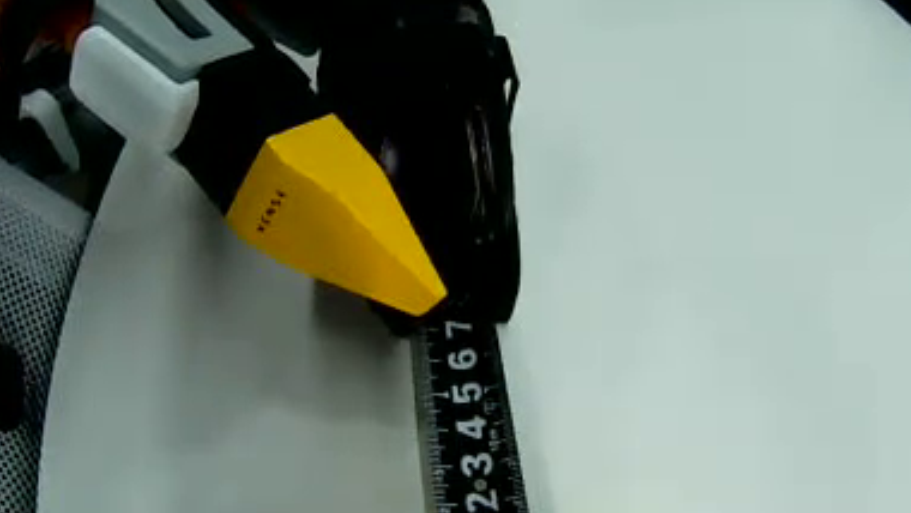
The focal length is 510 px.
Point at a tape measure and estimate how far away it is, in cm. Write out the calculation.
Position in the image: (473, 471)
Endpoints: (424, 461), (516, 444)
Apparent span = √((516 - 424)² + (461 - 444)²) = 94 px
Actual span ≈ 2.2 cm
Depth = focal length · actual span / apparent span = 510 · 2.2 / 94 = 11.9 cm
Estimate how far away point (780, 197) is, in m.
0.169
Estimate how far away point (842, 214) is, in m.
0.164
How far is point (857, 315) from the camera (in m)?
0.145
